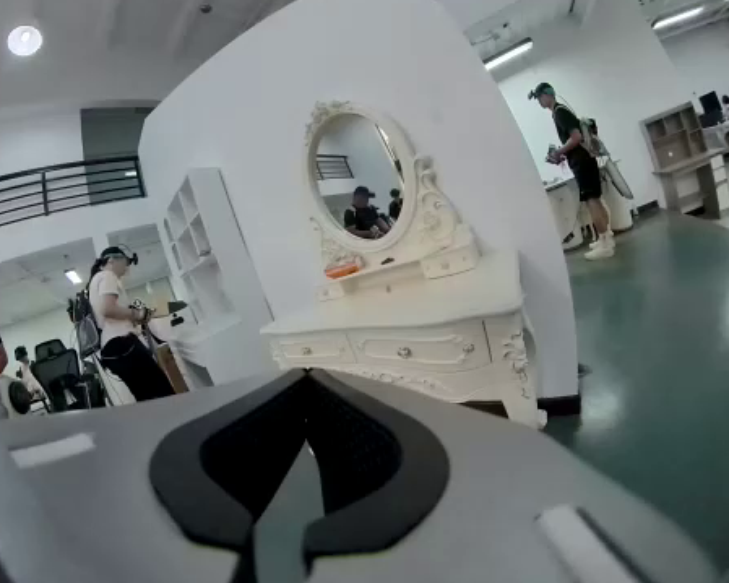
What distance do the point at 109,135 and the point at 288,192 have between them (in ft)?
15.468

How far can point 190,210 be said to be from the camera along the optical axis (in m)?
1.473

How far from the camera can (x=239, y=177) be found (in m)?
1.400

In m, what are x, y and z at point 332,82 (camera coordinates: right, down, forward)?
(-0.105, -0.922, 0.849)

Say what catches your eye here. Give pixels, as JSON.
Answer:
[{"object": "mirror", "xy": [353, 171]}]

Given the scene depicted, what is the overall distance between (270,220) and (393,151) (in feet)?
2.848

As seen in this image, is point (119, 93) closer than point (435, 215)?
No

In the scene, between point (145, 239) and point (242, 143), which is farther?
point (145, 239)

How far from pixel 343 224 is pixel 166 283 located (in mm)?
3472

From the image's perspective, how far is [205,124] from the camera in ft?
4.613

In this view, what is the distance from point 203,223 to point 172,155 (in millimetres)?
1430

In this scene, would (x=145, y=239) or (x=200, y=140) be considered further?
(x=145, y=239)

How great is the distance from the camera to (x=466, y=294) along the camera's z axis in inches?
24.22

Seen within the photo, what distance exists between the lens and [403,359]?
2.201 feet

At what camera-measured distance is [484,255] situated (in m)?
0.850

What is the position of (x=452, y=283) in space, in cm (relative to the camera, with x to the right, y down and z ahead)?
(26.3, -2.1, 74.0)

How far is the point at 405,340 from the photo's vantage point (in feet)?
2.103

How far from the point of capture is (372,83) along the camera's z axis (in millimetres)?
783
